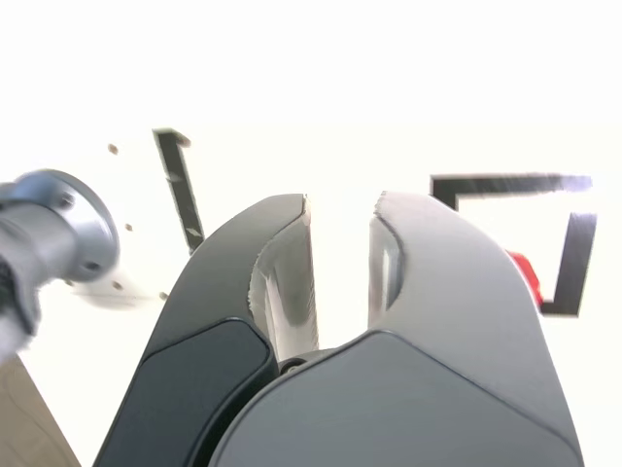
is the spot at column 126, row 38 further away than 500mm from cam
no
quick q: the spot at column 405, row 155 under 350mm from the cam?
yes
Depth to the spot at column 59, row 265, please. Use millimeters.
304mm
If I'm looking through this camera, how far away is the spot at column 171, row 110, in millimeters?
265mm
